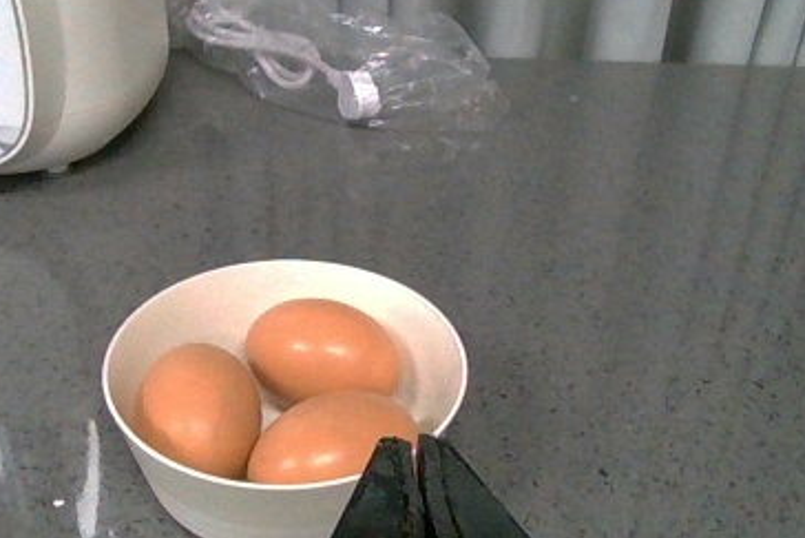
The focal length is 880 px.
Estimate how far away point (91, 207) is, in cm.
47.5
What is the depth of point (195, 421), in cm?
27.4
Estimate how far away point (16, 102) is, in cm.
44.3
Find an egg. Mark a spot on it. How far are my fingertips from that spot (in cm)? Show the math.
Where the fingertips would meet: pixel (389, 463), depth: about 10.0 cm
Egg: pixel (197, 399), depth: about 27.9 cm
Forward = object depth - fingertip depth = 27.9 - 10.0 = 17.9 cm
Right of the fingertips: about -4.7 cm
Down from the fingertips: about 2.0 cm
Total distance = sqrt(forward^2 + right^2 + down^2) = sqrt(17.9^2 + (-4.7)^2 + 2.0^2) = 18.6 cm
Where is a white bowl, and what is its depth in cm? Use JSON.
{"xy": [213, 308], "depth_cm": 33.0}
